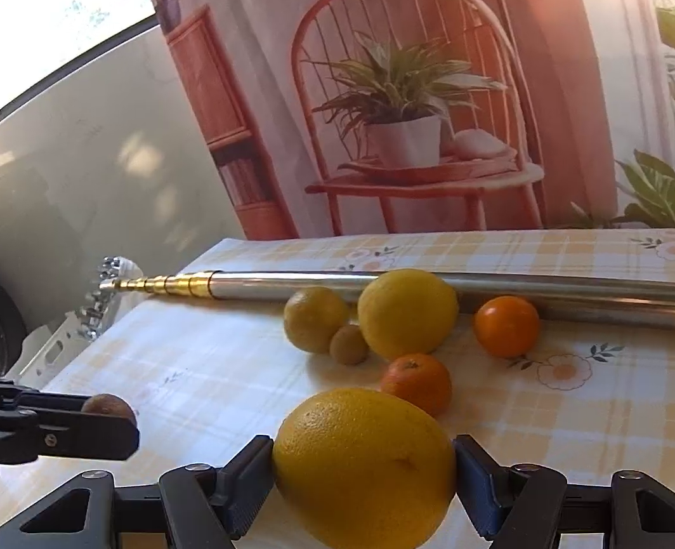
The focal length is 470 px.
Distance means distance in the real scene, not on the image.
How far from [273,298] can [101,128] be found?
1.106 m

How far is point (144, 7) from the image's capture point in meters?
1.232

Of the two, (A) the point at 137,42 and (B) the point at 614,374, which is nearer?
(B) the point at 614,374

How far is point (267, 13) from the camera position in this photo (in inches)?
30.05

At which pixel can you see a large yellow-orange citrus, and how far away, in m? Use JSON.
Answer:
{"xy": [365, 471], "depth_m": 0.111}

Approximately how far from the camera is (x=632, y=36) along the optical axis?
17.95 inches

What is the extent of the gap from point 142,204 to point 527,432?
1.326 m

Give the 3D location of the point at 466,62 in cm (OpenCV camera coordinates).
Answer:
(18.0, -31.1, 62.2)

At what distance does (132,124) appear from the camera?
1224 mm

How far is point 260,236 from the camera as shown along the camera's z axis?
111.0 cm

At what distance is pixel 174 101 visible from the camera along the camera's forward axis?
121.3cm

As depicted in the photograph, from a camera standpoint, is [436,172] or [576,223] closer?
[576,223]

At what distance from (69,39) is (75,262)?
0.742 m

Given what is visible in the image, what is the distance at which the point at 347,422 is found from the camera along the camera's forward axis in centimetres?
11.9

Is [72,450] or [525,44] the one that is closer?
[72,450]

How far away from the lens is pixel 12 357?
4.015 feet

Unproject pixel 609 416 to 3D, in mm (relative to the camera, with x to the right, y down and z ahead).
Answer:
(133, 66, 197)

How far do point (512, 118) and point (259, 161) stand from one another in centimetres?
54.5
